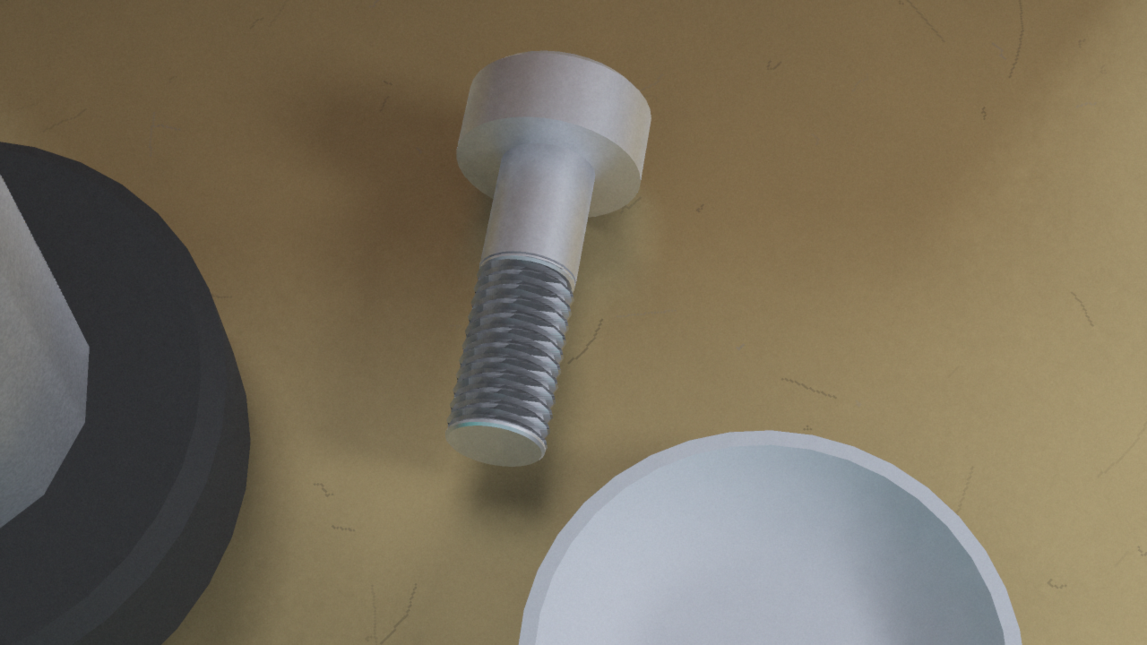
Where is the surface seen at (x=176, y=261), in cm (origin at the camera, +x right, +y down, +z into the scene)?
(-7.6, -1.2, 38.2)

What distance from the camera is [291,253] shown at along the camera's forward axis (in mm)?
422

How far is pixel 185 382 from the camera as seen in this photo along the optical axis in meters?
0.37

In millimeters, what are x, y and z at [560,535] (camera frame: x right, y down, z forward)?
(-2, 39, 370)

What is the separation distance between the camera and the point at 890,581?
1.241 feet

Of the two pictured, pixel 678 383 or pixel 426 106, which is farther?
pixel 426 106

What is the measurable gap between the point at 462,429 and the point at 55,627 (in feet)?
0.27

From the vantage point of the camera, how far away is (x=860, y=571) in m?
0.38

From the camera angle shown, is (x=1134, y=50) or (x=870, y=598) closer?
(x=870, y=598)

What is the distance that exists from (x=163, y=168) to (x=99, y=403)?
0.264ft

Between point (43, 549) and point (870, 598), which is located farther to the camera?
point (870, 598)

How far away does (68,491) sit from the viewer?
360 millimetres

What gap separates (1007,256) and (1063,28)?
61 millimetres

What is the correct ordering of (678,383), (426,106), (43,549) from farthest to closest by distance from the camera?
(426,106) > (678,383) > (43,549)

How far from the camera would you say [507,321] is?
383 mm

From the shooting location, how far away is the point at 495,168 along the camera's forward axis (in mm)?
411

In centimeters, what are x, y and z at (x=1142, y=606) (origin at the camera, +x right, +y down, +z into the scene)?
(10.8, 5.4, 38.2)

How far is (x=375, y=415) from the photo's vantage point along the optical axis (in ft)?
1.33

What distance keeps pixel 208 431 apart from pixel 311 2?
0.12m

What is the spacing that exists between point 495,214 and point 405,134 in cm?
4.8

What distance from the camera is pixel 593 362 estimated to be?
16.09 inches

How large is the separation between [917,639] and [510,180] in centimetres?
11.9

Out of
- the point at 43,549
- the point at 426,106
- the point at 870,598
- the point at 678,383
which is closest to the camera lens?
the point at 43,549
